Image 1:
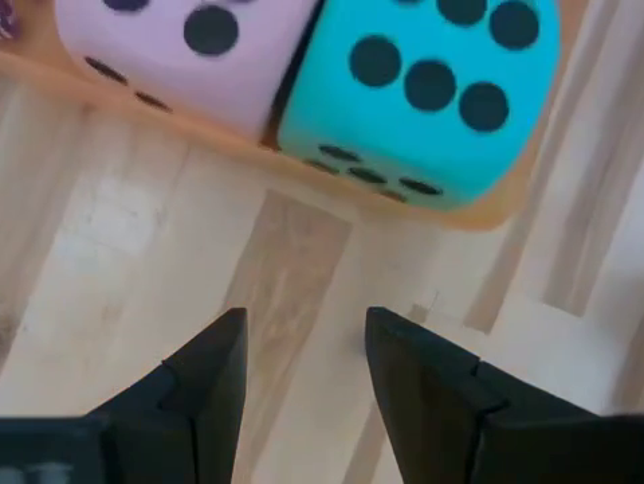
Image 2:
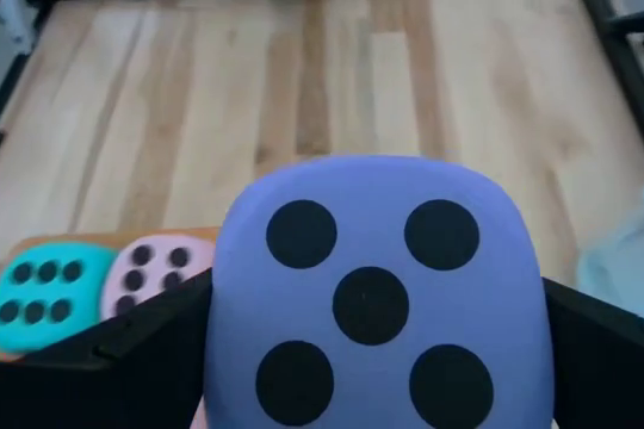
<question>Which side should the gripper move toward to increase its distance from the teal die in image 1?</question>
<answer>Left</answer>
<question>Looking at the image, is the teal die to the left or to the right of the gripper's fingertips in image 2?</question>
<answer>Left</answer>
